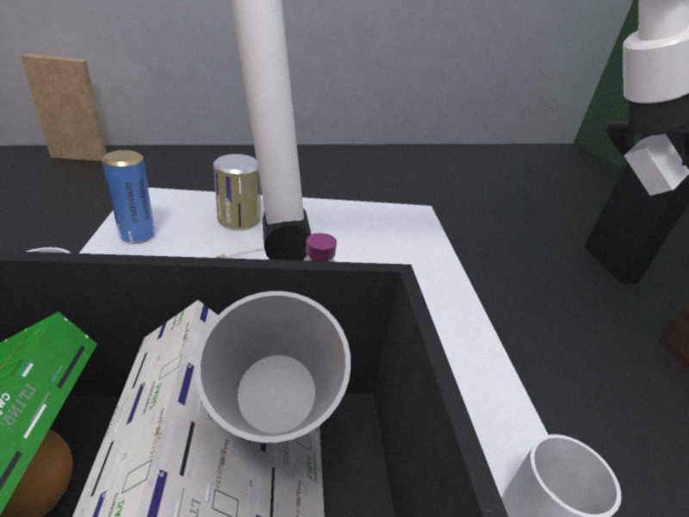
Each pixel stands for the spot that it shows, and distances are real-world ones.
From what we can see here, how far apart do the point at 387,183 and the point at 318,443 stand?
2.339 metres

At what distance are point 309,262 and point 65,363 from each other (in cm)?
19.8

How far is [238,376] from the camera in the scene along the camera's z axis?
305 mm

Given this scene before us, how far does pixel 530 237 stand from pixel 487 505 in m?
2.216

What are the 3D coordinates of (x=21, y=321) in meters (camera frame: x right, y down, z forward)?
(-0.281, 0.055, 0.368)

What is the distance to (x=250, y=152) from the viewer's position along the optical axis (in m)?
2.765

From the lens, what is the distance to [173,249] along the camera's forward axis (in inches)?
25.93

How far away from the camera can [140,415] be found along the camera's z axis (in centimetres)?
26.8

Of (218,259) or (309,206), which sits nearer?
(218,259)

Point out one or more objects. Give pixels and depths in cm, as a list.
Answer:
- cup (272, 366): 31.8 cm
- can (237, 191): 67.9 cm
- box (657, 164): 51.8 cm
- pencil (242, 252): 66.4 cm

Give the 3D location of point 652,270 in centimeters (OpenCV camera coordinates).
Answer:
(150.6, 6.1, 207.4)

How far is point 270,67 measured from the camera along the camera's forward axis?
14.61 inches

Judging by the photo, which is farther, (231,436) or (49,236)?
(49,236)

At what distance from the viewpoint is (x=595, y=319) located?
1.711m

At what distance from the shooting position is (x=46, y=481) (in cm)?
31.0

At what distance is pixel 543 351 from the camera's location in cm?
152.1

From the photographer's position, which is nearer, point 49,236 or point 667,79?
point 667,79

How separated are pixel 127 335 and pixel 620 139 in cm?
61.6
